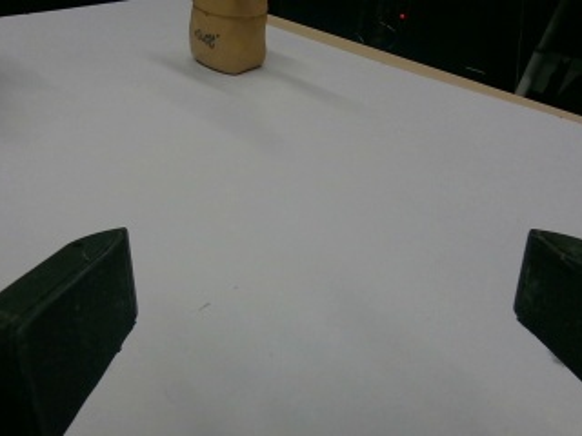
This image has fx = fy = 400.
- Between pixel column 493, row 344 and pixel column 260, row 160, which is at greater depth?
= pixel column 260, row 160
- Between the cup at column 230, row 35 and pixel column 471, row 295, which is at greater depth?
= cup at column 230, row 35
- Between pixel column 93, row 249 and pixel column 151, row 355, which is at greater depth?
= pixel column 151, row 355
- Between pixel column 260, row 269 and pixel column 477, row 131, which is at greater depth?
= pixel column 477, row 131
